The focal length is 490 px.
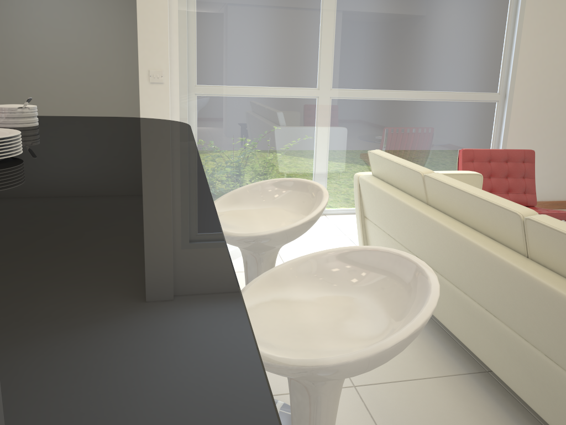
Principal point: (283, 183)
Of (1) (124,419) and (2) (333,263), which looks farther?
(2) (333,263)

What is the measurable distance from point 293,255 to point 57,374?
3589 millimetres

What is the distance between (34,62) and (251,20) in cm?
497

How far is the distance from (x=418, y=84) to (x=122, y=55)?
5.17m

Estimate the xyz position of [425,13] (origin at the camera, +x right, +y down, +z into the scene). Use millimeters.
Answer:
(1401, -1666, 4799)

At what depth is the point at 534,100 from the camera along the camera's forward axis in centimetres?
520

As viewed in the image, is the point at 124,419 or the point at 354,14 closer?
the point at 124,419

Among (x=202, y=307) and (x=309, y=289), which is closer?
(x=202, y=307)

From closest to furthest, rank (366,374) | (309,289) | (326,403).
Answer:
(326,403) < (309,289) < (366,374)

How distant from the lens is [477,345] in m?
2.24

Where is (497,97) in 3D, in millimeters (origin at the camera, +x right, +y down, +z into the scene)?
(2263, -904, 5156)

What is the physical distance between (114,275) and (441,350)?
248cm

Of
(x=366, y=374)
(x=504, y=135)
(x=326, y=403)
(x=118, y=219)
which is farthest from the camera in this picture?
(x=504, y=135)

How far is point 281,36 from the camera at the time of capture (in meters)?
4.55

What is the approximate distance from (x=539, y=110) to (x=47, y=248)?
564 centimetres

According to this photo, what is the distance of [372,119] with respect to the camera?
4.93m

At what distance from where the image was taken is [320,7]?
15.0 ft

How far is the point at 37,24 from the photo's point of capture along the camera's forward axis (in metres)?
7.68

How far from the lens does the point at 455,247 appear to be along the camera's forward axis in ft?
7.36

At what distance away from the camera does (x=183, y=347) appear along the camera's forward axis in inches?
14.2

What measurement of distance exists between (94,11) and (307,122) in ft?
16.1

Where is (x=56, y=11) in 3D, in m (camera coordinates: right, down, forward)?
(-3.56, -2.70, 7.69)

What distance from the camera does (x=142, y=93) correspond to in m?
4.25
